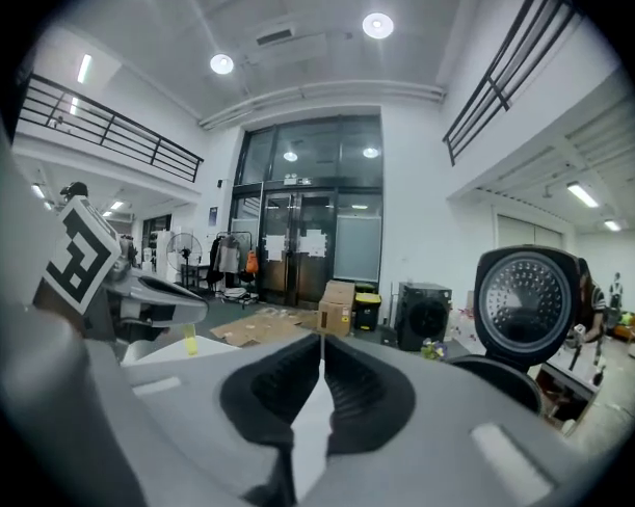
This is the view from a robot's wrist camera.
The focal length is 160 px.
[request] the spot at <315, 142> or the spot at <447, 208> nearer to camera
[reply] the spot at <447, 208>
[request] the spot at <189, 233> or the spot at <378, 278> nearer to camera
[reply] the spot at <378, 278>
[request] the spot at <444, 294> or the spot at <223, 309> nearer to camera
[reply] the spot at <444, 294>
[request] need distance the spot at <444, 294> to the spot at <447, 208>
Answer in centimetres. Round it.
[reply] around 165 cm
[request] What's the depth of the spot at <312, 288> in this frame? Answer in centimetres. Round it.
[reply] around 308 cm
